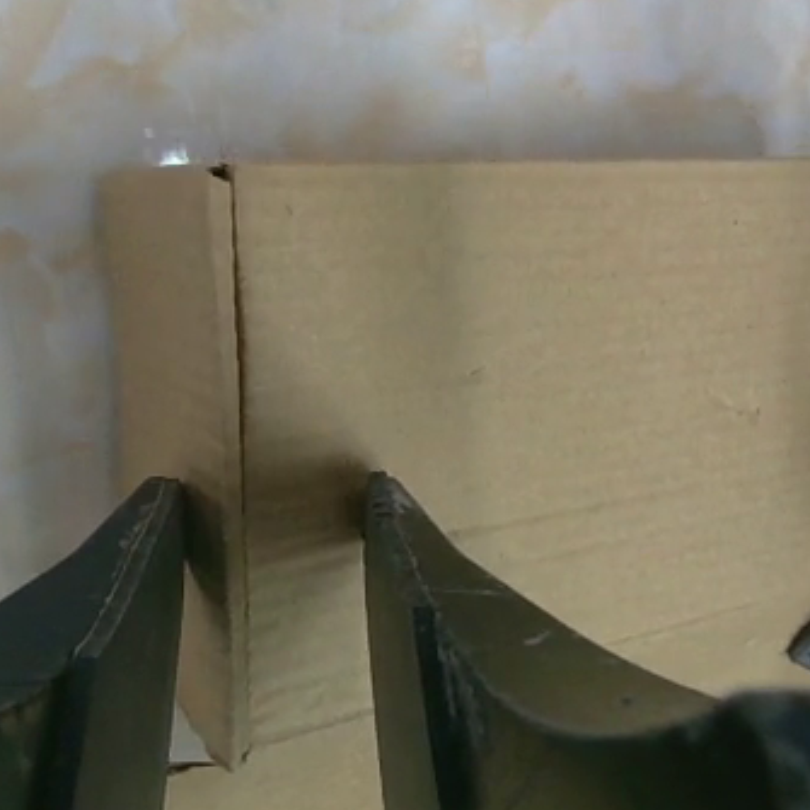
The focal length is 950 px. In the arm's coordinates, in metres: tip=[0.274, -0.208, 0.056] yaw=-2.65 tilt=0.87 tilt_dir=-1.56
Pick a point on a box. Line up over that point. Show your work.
Box: pixel (658, 380)
Spot straight below the gripper: (272, 502)
Offset right in the picture ≈ 0.073 m
Offset up in the picture ≈ 0.015 m
Picture right, in the arm's axes = (cos(yaw), sin(yaw)) = (cos(-2.65), sin(-2.65)) = (-0.882, -0.472)
Picture up, in the arm's axes = (-sin(yaw), cos(yaw)) = (0.472, -0.882)
Move = offset right × picture right + offset up × picture up = 0.073 × (-0.882, -0.472) + 0.015 × (0.472, -0.882) = (-0.057, -0.048) m
New position = tip + move = (0.274, -0.208) + (-0.057, -0.048) = (0.217, -0.256) m
Distance to move = √((-0.057)² + (-0.048)²) = 0.075 m
Lined up already (within 0.02 m)? 0.075 ≥ 0.02, so no
